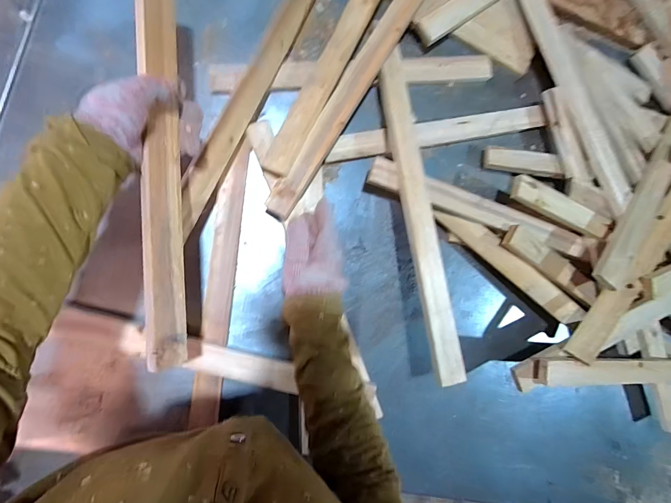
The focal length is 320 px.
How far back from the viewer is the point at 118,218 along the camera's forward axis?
0.474 meters

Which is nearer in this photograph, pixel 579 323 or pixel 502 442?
pixel 579 323

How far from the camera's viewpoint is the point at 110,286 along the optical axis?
478 millimetres

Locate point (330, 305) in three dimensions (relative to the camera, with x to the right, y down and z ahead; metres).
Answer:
(-0.005, 0.059, 0.360)

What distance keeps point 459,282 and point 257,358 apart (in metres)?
0.371

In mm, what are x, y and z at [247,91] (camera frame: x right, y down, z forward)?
(-127, -230, 466)

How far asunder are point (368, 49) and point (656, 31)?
2.020 feet

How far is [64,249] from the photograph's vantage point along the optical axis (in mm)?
286

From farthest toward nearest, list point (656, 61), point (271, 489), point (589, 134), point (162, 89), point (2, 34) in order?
point (656, 61) → point (589, 134) → point (2, 34) → point (162, 89) → point (271, 489)

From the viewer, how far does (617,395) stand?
0.642 metres

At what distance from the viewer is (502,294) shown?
595 millimetres

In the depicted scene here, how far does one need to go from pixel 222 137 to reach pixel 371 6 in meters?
0.319

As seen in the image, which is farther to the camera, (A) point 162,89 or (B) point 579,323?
(B) point 579,323

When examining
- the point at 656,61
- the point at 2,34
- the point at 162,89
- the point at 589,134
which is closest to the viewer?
the point at 162,89

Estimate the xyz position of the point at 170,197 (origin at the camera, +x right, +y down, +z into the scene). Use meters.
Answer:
(-0.187, -0.061, 0.367)

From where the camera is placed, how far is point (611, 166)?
58.4cm

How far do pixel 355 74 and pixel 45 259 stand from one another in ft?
1.510

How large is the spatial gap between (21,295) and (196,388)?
0.932ft

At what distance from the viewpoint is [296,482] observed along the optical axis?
0.242m

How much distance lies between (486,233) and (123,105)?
53.6 cm

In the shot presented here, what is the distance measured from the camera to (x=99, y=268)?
47.2cm

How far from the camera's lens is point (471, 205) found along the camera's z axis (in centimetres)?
53.9

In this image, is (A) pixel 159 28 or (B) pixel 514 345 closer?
(A) pixel 159 28
